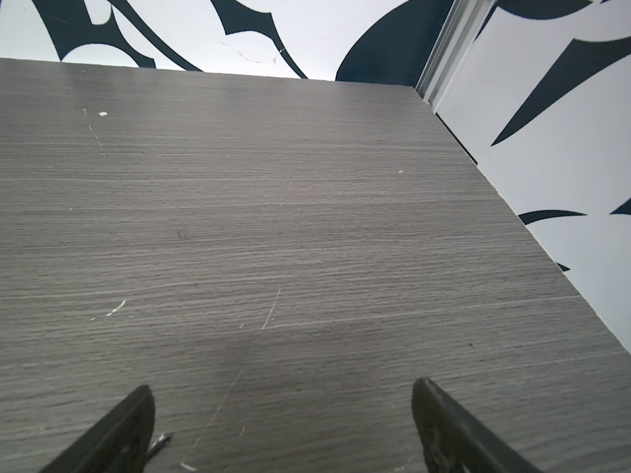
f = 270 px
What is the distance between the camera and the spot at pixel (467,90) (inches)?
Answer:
15.2 inches
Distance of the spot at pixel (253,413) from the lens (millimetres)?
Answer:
130 millimetres
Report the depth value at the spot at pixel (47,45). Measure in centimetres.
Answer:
30.0 centimetres
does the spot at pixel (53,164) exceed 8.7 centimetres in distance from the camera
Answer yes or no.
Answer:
Yes
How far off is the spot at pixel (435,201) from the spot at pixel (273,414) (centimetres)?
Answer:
22.5 centimetres
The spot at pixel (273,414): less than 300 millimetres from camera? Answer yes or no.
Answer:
Yes
